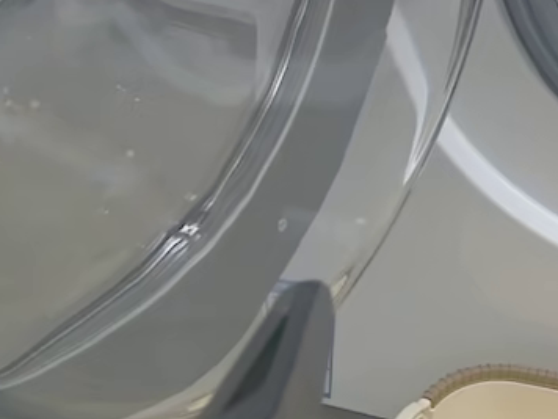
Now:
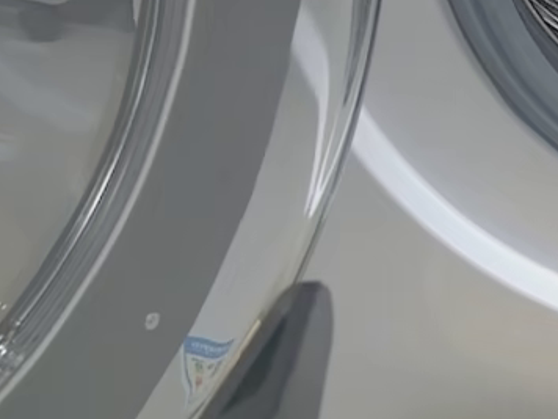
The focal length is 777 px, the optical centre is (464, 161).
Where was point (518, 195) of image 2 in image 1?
[550, 160]
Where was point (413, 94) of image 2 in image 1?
[468, 73]
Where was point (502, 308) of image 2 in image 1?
[534, 256]
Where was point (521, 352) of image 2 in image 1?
[548, 296]
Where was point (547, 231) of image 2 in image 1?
out of view
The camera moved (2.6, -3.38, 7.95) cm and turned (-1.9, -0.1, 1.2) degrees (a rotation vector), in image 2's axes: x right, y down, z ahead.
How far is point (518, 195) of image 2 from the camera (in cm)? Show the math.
Same point in image 1: (550, 160)
Lens distortion: small
Without the rotation = (550, 160) rotated by (1.9, 0.1, -1.2) degrees = (551, 132)
Disparity in y = 132 - 195 = -63 px
Pixels from centre = 132 - 161 = -29 px
Depth = (focal length × move down - pixels from centre × move ahead) / disparity = (777 × (-3.38) - (-29) × 7.95) / (-63) = (-2626.26 - (-230.55)) / (-63) = -2395.71 / (-63) = 38.0 cm
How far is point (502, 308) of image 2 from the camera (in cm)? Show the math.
Same point in image 1: (534, 256)
Lens distortion: small
Without the rotation = (534, 256) rotated by (1.9, 0.1, -1.2) degrees = (537, 228)
Disparity in y = 228 - 308 = -80 px
Pixels from centre = 228 - 161 = 67 px
Depth = (focal length × move down - pixels from centre × move ahead) / disparity = (777 × (-3.38) - 67 × 7.95) / (-80) = (-2626.26 - 532.65) / (-80) = -3158.91 / (-80) = 39.5 cm
